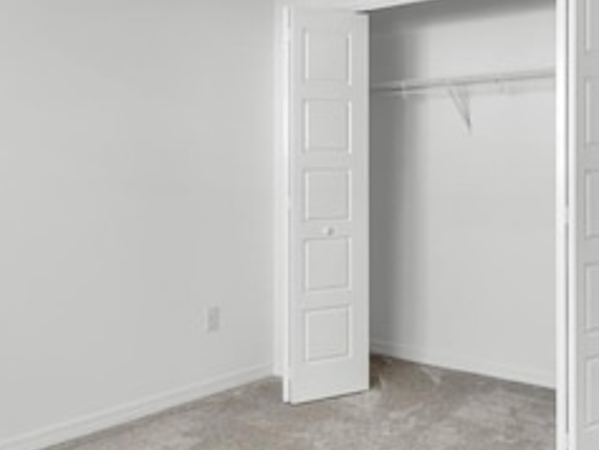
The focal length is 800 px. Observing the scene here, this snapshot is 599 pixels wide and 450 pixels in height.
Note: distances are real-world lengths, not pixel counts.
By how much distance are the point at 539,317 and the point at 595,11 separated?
6.42ft

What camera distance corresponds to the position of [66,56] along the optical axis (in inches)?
141

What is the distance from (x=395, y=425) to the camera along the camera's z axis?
3.81 m

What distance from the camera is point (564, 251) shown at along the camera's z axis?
308cm

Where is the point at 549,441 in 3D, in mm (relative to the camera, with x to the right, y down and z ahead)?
(1107, 941, 3591)

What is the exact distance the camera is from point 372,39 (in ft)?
16.3

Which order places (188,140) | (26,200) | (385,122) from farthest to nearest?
(385,122) → (188,140) → (26,200)

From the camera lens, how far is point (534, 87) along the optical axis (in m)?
4.36

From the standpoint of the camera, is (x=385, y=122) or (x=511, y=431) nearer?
(x=511, y=431)

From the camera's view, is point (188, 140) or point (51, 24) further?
point (188, 140)

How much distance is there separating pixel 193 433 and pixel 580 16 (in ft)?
8.04

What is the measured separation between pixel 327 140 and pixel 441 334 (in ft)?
4.84

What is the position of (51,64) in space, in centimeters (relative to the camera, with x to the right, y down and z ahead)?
(-109, -72, 353)

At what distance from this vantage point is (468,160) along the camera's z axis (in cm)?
465

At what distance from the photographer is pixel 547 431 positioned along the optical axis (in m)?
3.71

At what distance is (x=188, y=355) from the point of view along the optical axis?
167 inches

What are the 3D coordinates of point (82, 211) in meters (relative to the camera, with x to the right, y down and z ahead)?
(-0.98, -0.07, 3.70)

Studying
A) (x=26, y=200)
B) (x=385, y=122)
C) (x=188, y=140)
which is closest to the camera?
(x=26, y=200)

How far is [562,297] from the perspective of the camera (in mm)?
3090

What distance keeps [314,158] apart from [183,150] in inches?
26.7

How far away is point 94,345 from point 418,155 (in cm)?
220

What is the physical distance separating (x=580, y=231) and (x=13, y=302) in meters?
2.35
